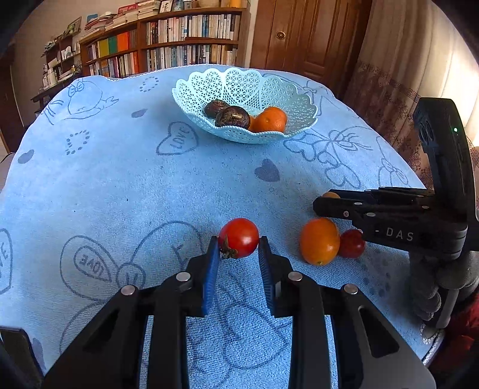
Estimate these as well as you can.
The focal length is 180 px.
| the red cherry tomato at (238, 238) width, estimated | 2.6 cm |
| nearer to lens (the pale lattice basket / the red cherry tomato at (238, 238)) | the red cherry tomato |
